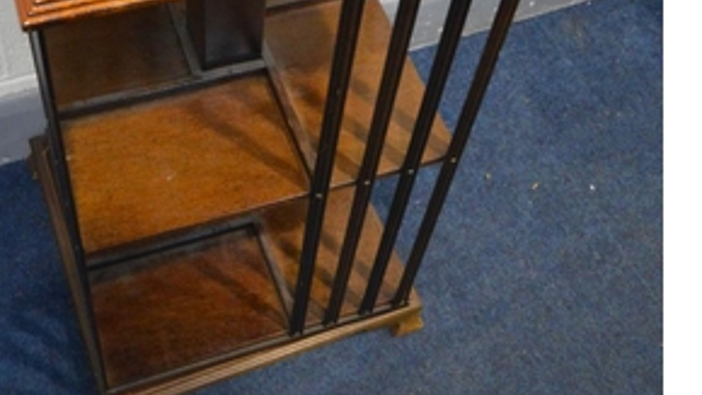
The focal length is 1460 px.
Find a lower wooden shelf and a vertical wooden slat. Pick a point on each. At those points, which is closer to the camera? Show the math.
Lower wooden shelf: pixel (211, 301), depth ≈ 171.3 cm
Vertical wooden slat: pixel (378, 122), depth ≈ 140.2 cm
Depths: 140.2 < 171.3
Answer: vertical wooden slat
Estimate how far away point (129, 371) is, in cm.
164.5
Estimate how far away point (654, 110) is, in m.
2.067
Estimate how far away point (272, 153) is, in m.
1.482
